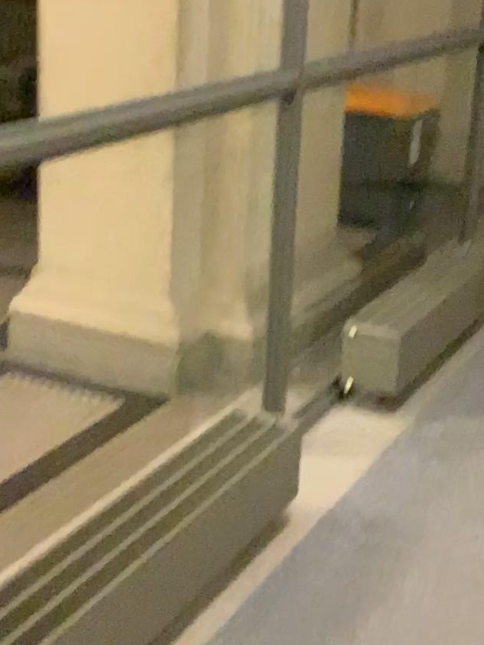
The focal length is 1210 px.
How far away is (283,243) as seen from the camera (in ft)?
11.4

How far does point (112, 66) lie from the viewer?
4009 millimetres

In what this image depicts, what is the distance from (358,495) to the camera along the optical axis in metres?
3.65

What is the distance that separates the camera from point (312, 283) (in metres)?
4.69

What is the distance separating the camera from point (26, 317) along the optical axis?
4312mm

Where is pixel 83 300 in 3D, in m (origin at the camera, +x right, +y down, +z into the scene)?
(-0.55, -0.08, 4.24)

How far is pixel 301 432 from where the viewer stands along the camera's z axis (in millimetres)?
3824

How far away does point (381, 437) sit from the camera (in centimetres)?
405

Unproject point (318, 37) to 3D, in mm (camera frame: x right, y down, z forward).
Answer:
(291, -1093, 4584)

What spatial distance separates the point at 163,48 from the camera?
398 cm

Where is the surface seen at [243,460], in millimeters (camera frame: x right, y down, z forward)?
(6, 355, 3180)

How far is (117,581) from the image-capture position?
2.58 m
